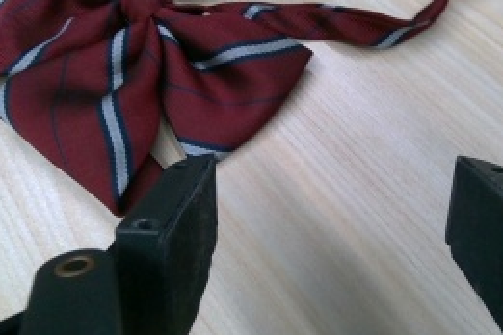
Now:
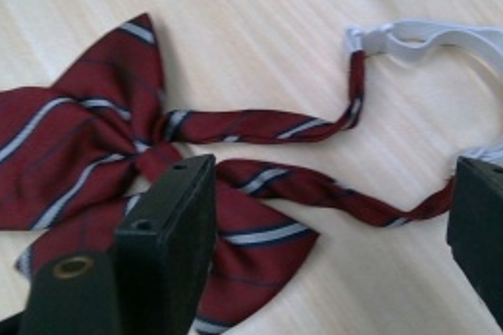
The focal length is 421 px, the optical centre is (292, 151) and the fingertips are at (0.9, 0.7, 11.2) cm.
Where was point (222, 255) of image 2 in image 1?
[211, 84]
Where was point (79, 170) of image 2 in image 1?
[62, 20]
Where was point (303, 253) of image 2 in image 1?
[297, 70]
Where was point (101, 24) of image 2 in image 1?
out of view
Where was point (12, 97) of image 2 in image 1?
out of view
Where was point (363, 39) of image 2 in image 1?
out of view
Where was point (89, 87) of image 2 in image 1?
out of view
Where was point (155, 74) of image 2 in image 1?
out of view
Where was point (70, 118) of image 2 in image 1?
out of view
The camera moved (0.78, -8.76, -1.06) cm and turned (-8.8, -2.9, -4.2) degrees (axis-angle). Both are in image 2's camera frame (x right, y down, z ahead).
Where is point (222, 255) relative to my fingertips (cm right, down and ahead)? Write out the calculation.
Match in image 1: (211, 84)
Lens distortion: small
With the camera's turn undone = (211, 84) rotated by (8.8, 2.9, 4.2) degrees = (238, 11)
Disparity in y = 11 - 255 = -244 px
Pixels from centre = 11 - 151 = -140 px
Depth = (focal length · move down - pixels from centre · move ahead) / disparity = (421 · (-8.76) - (-140) · (-1.06)) / (-244) = (-3687.96 - 148.4) / (-244) = -3836.36 / (-244) = 15.7 cm
Right of the camera = (x - centre x) · depth / focal length = (222 - 292) · 15.7 / 421 = -2.6 cm
Down from the camera = (y - centre y) · depth / focal length = (255 - 151) · 15.7 / 421 = 3.9 cm
From the fingertips = (right, down, depth) - fingertips = (-2.6, 3.9, 15.7) - (0.9, 0.7, 11.2) = (-3.5, 3.2, 4.5) cm
Would closing now pinch that exact spot? no
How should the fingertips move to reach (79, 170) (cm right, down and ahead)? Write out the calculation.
Match in image 1: (62, 20)
Lens distortion: small
With the camera's turn undone = (62, 20) rotated by (8.8, 2.9, 4.2) degrees = (88, -67)
Disparity in y = -67 - 170 = -237 px
Pixels from centre = -67 - 151 = -218 px
Depth = (focal length · move down - pixels from centre · move ahead) / disparity = (421 · (-8.76) - (-218) · (-1.06)) / (-237) = (-3687.96 - 231.08) / (-237) = -3919.04 / (-237) = 16.5 cm
Right of the camera = (x - centre x) · depth / focal length = (79 - 292) · 16.5 / 421 = -8.3 cm
Down from the camera = (y - centre y) · depth / focal length = (170 - 151) · 16.5 / 421 = 0.7 cm
From the fingertips = (right, down, depth) - fingertips = (-8.3, 0.7, 16.5) - (0.9, 0.7, 11.2) = (-9.2, 0.0, 5.3) cm
Would closing now pinch that exact spot? no
